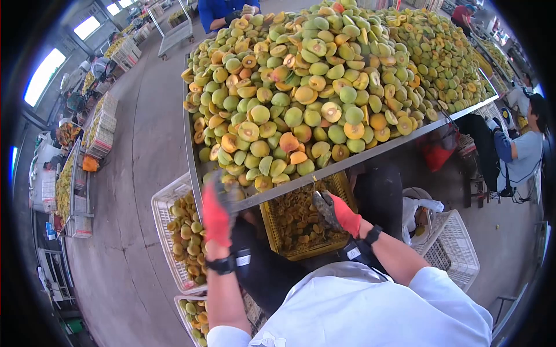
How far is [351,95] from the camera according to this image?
43.5cm

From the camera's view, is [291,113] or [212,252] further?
[291,113]

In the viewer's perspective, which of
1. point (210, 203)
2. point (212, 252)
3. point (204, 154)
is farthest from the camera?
point (204, 154)

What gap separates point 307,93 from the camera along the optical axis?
47.3 cm

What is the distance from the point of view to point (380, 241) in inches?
13.66

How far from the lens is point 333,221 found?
41.2 cm

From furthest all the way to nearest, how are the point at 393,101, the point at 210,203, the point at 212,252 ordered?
the point at 393,101 → the point at 210,203 → the point at 212,252

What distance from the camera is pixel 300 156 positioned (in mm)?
501

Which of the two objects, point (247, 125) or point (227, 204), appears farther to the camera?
point (247, 125)

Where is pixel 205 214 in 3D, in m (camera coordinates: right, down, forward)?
(-0.171, 0.075, 0.360)

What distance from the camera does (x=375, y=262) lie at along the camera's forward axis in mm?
342

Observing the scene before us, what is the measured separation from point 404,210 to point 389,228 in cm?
25.2

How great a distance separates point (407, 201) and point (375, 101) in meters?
0.399

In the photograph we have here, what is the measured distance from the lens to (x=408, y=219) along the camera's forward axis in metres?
0.562

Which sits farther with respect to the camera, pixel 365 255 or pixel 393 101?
pixel 393 101

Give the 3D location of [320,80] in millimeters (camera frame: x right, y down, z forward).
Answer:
(107, -294, 456)

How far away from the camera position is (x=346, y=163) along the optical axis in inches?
19.00

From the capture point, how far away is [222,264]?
319mm

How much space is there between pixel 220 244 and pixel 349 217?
0.291 metres

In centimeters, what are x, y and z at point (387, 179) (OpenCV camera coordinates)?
(27.7, -0.4, 42.2)

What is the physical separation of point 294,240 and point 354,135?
1.688ft

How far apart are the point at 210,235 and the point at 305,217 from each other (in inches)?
19.87

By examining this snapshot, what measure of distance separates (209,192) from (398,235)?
51.7 cm
